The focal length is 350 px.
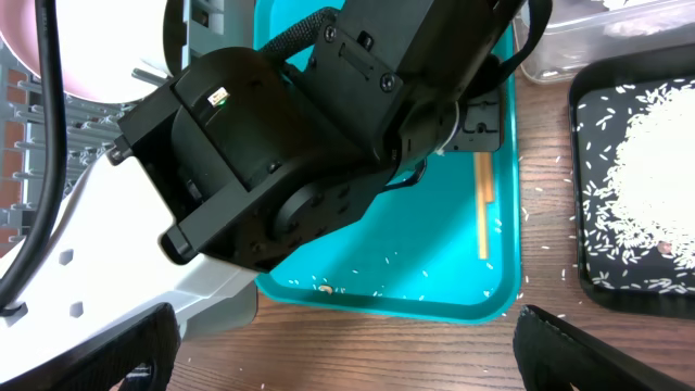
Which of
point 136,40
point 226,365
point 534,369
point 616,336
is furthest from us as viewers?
point 226,365

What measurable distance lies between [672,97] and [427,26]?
26.8 cm

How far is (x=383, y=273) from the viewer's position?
371 mm

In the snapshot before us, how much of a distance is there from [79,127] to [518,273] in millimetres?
657

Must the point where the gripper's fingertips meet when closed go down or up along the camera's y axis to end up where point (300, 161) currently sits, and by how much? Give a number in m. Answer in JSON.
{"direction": "up", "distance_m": 0.045}

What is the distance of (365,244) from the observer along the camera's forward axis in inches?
15.06

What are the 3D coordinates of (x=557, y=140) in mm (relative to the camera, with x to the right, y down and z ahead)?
(187, -47, 307)

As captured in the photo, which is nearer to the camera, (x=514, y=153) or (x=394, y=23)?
(x=394, y=23)

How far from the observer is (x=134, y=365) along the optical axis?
0.251 feet

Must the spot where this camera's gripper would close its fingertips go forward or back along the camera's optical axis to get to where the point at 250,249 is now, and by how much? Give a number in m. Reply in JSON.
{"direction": "forward", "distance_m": 0.033}

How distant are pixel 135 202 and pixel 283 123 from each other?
58mm

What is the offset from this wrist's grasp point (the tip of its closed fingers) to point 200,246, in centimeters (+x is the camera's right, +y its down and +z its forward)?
(-4.5, -1.8, 1.6)

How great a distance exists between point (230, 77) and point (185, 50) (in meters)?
0.313

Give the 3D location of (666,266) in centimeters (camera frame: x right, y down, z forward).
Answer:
(24.6, 5.6, 26.6)

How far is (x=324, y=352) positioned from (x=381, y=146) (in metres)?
0.326

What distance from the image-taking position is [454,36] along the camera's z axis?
13.5 cm

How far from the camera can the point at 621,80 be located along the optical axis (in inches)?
11.13

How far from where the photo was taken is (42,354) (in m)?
0.112

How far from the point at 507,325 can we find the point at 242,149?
30.1 centimetres

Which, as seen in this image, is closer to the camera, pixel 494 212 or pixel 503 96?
pixel 503 96

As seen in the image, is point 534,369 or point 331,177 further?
point 331,177

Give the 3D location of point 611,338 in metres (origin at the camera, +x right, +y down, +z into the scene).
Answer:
(0.216, 0.117, 0.281)

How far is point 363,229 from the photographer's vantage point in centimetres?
38.4

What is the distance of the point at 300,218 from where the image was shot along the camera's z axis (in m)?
0.126

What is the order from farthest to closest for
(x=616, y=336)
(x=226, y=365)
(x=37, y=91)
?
(x=37, y=91) > (x=226, y=365) > (x=616, y=336)

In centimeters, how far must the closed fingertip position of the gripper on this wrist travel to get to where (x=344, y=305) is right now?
29.6

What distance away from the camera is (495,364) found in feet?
1.048
